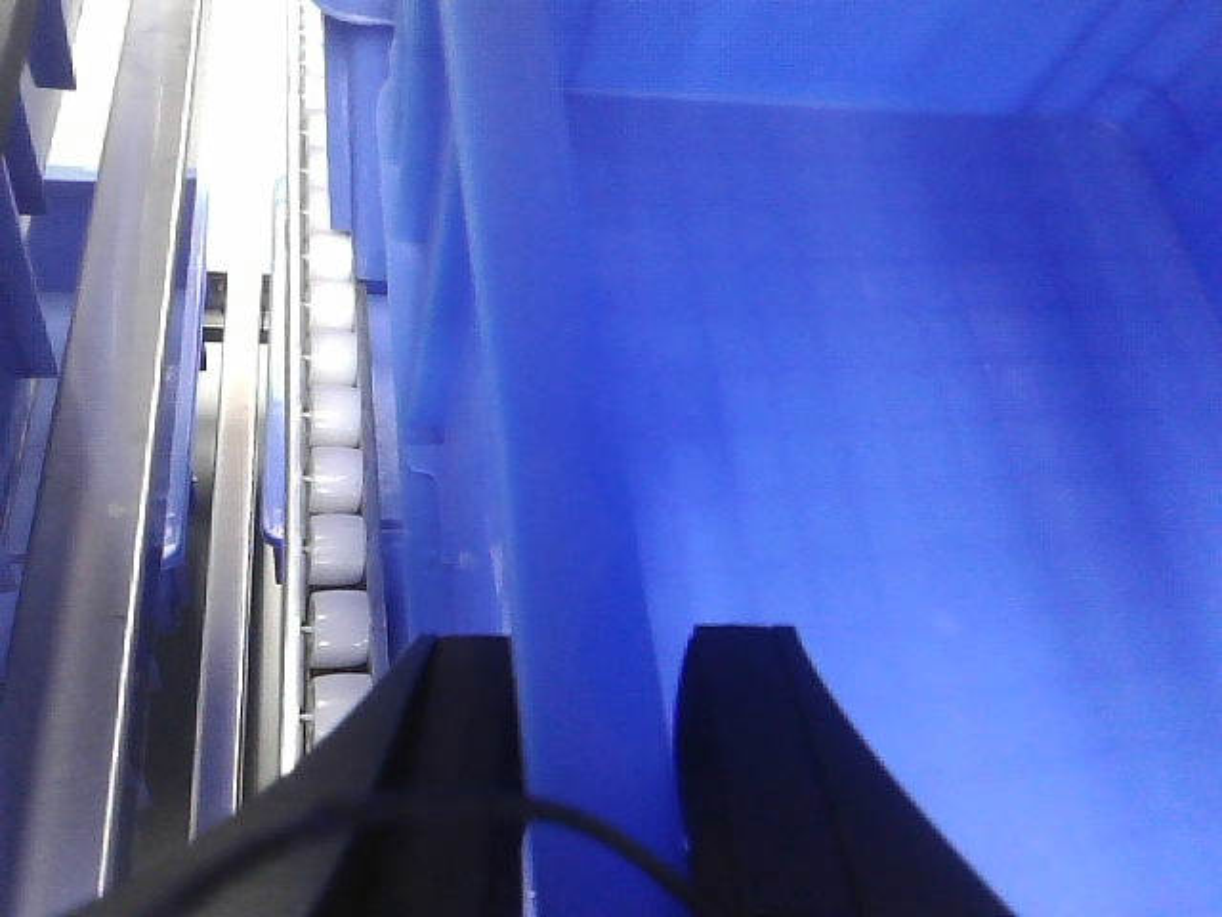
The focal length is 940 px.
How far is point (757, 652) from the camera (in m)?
0.097
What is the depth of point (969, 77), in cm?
36.1
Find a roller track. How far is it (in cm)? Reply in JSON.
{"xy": [335, 537], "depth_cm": 40.7}
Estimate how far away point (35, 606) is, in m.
0.336
